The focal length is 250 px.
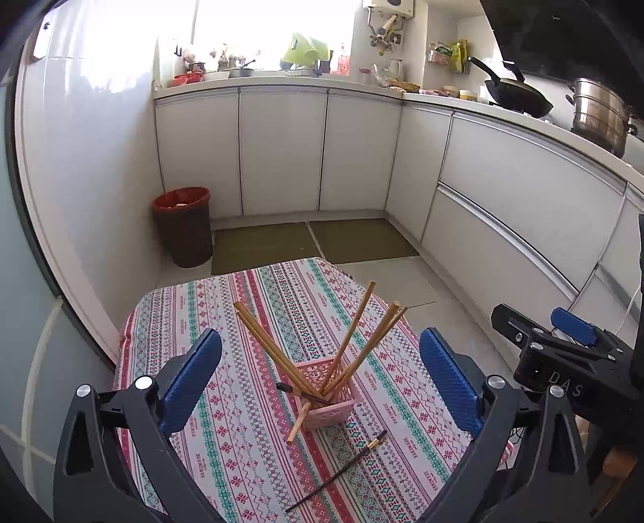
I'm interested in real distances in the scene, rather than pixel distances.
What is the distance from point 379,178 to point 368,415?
3.921 feet

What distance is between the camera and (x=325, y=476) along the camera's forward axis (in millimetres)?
251

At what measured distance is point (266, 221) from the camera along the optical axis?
1278 mm

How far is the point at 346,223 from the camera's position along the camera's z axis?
1383 mm

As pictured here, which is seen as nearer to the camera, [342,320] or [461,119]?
[342,320]

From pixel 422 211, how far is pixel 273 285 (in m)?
0.82

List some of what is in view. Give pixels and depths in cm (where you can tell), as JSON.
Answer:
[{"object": "patterned tablecloth", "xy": [242, 423], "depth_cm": 30.8}, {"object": "red liner", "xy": [195, 195]}, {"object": "steel pot", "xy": [600, 113]}, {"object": "pink lattice basket", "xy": [330, 410], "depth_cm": 26.2}, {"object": "wok", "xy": [519, 97]}, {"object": "black chopstick", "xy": [341, 471], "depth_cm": 25.5}]

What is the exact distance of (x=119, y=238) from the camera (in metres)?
0.58

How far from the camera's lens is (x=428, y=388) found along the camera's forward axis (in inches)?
14.60

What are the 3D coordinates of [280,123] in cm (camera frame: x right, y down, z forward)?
(-18.5, -62.2, 97.3)

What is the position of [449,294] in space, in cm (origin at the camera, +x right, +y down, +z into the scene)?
(54.8, 13.5, 96.4)

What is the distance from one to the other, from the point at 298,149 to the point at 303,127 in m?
0.11

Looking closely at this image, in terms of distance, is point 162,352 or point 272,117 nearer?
point 162,352

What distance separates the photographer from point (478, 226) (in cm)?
75.3

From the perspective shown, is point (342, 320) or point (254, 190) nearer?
point (342, 320)

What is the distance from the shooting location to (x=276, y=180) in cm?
114.3

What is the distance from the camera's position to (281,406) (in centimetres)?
34.0

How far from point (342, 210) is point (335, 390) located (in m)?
1.15
